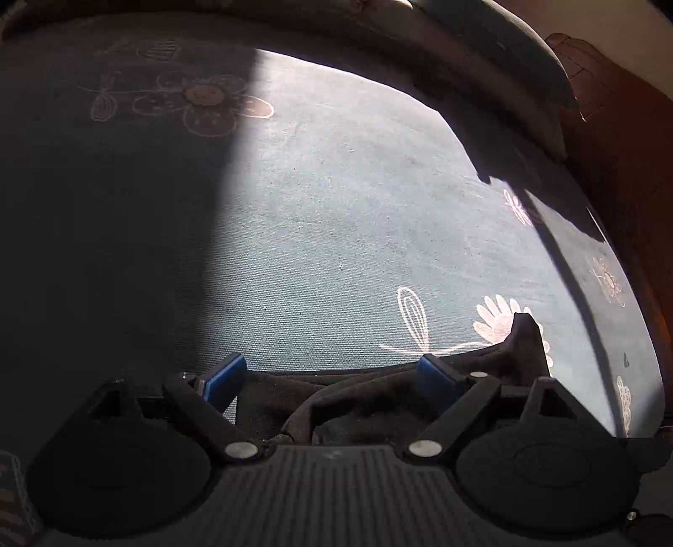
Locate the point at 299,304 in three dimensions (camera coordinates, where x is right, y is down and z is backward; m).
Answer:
(-0.023, 0.015, -0.219)

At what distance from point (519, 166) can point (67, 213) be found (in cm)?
81.4

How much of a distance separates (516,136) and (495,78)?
201 mm

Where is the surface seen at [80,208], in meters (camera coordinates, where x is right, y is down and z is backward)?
(-0.197, -0.059, -0.183)

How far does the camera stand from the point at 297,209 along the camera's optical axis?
0.26m

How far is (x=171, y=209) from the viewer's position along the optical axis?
0.706ft

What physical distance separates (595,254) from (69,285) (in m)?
0.95

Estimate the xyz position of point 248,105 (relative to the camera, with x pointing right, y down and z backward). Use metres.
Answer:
(-0.098, -0.208, -0.318)

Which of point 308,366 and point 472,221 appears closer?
point 308,366

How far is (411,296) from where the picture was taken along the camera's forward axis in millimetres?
262

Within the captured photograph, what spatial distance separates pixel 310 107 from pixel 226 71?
0.14m

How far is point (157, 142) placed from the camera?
0.789ft

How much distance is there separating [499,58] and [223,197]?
89.4 cm

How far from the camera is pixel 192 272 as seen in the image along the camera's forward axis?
20.1 cm

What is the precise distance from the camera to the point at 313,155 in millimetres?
309

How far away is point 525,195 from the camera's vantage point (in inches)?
20.36

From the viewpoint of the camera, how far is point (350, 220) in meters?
0.28

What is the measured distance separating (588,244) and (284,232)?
76.5 centimetres

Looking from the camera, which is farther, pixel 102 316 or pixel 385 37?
pixel 385 37

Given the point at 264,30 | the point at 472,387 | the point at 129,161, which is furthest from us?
the point at 264,30

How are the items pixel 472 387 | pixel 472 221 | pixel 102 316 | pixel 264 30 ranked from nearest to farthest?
pixel 472 387, pixel 102 316, pixel 472 221, pixel 264 30

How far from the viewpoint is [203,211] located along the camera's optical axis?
0.23 meters

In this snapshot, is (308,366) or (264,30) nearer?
(308,366)
